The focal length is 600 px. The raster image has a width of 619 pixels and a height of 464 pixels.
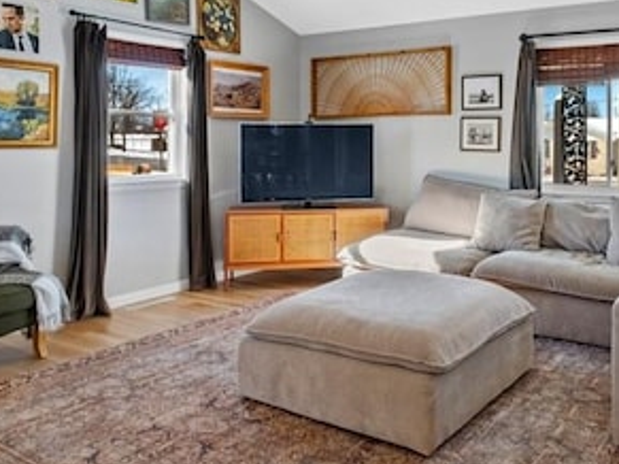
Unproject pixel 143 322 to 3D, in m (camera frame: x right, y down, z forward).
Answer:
(-1.05, 0.57, 4.43)

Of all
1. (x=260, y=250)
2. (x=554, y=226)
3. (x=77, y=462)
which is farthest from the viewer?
(x=260, y=250)

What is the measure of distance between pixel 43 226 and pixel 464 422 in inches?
124

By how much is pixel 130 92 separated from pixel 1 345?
195 centimetres

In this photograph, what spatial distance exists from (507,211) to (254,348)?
2.21 m

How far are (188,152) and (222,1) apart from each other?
1346mm

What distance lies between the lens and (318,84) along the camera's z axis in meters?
5.88

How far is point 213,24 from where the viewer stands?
16.9 feet

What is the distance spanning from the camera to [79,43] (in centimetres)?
432

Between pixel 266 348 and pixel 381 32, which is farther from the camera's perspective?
pixel 381 32

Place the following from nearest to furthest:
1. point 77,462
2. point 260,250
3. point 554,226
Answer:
1. point 77,462
2. point 554,226
3. point 260,250

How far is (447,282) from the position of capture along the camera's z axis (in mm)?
3010

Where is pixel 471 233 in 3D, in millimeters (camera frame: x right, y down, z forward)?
(1281, 6, 4590)

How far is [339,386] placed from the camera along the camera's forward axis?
2.59m

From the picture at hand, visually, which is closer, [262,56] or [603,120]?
[603,120]

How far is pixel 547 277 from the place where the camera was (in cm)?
351

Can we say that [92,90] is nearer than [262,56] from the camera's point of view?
Yes

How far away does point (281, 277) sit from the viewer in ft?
18.4

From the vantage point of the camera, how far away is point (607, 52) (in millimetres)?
4114

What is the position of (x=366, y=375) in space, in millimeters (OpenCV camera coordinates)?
(250, 562, 2495)

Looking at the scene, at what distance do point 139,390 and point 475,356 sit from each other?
164cm

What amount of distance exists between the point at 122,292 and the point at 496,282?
9.15 feet

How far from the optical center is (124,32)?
4.65 m
